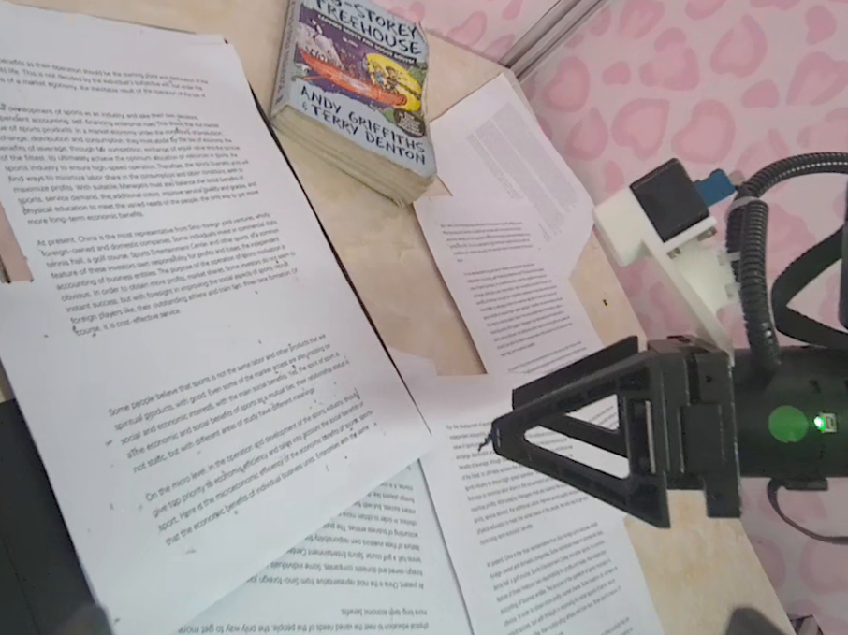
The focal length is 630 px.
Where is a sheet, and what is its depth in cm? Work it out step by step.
Pixel: (213, 399)
Edge pixels: (0, 2), (282, 554)
Apparent span = sqrt((282 - 0)^2 + (554 - 2)^2) = 620 px
True span: about 31.0 cm
Depth = focal length * true span / apparent span = 630 * 31.0 / 620 = 31.5 cm
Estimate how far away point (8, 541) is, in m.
0.231
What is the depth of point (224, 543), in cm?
28.2
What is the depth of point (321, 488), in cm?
33.1
